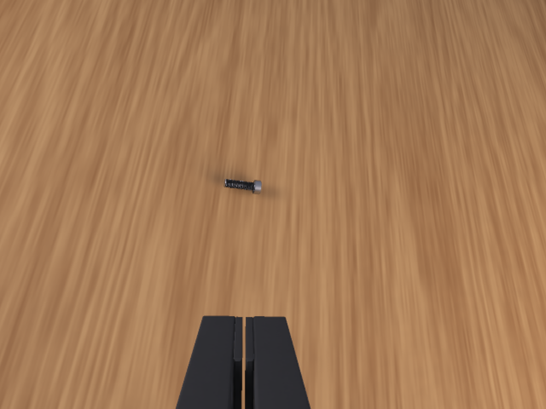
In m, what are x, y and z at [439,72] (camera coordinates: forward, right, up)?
(0.549, 0.196, 0.156)

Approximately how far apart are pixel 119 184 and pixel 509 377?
0.35 m

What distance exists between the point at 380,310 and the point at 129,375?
20.1 cm

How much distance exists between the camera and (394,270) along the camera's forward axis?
39.9 centimetres

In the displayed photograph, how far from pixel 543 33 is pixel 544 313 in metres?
0.43

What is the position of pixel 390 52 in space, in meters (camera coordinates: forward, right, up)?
(0.543, 0.137, 0.179)

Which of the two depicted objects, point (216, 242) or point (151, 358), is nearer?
point (151, 358)

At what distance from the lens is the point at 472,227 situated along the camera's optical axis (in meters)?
0.45

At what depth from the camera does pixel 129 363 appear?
0.988 ft

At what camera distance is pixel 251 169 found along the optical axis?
15.98 inches

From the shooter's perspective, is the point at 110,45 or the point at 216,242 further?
the point at 110,45

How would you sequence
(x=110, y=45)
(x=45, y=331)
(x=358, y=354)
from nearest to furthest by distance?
(x=45, y=331), (x=358, y=354), (x=110, y=45)

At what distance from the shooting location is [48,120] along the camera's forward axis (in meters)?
0.37

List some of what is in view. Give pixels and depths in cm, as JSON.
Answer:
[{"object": "bolt", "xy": [244, 185], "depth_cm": 38.5}]

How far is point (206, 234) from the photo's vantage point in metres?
0.36

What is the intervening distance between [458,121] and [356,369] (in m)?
0.31

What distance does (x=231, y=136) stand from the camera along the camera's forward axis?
1.370ft

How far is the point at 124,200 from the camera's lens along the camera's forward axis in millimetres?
356
